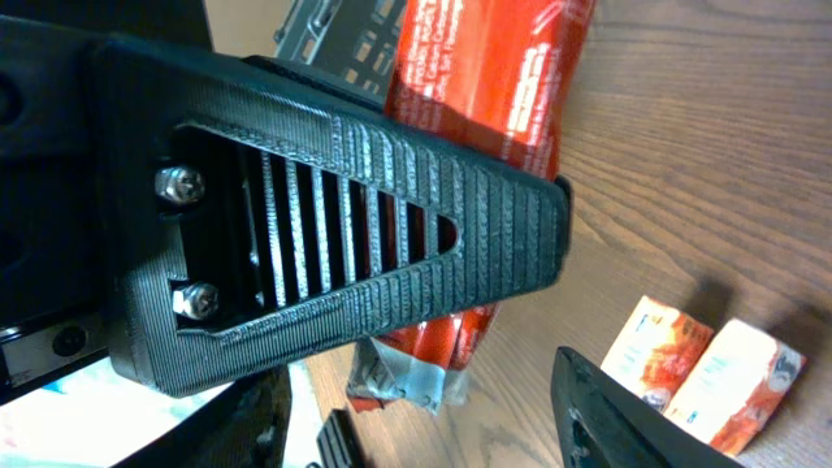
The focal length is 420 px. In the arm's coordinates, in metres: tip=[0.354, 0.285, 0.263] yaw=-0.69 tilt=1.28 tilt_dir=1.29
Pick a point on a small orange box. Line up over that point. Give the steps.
Small orange box: at (729, 395)
Spot straight below the gripper: (411, 386)
Gap right in the picture: about -0.004 m
Gap up in the picture: about 0.037 m (measured in the arm's xy plane; from this camera angle, the point appears below the landing spot)
Picture right, in the arm's axes = (cos(yaw), sin(yaw)) = (cos(-0.69), sin(-0.69)) = (0.771, -0.637)
Picture up, in the arm's axes = (-sin(yaw), cos(yaw)) = (0.637, 0.771)
Move = gap right * picture right + gap up * picture up = -0.004 * (0.771, -0.637) + 0.037 * (0.637, 0.771) = (0.020, 0.031) m
Target = tip + move = (0.354, 0.285) + (0.020, 0.031) = (0.374, 0.316) m
Distance to move = sqrt(0.020^2 + 0.031^2) = 0.037 m
Lined up to begin with (within 0.02 m)? 0.037 >= 0.02, so no
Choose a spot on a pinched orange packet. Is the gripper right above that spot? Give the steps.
Pinched orange packet: at (663, 338)
Spot straight below the gripper: (411, 386)
Gap right in the picture: about -0.026 m (measured in the arm's xy plane; from this camera angle, the point appears right of the landing spot)
Gap up in the picture: about 0.076 m
Picture right, in the arm's axes = (cos(yaw), sin(yaw)) = (cos(-0.69), sin(-0.69)) = (0.771, -0.637)
Picture up, in the arm's axes = (-sin(yaw), cos(yaw)) = (0.637, 0.771)
Move = gap right * picture right + gap up * picture up = -0.026 * (0.771, -0.637) + 0.076 * (0.637, 0.771) = (0.028, 0.075) m
Target = tip + move = (0.354, 0.285) + (0.028, 0.075) = (0.382, 0.360) m
Distance to move = sqrt(0.028^2 + 0.075^2) = 0.080 m
Lined up (within 0.02 m)? 0.080 >= 0.02, so no
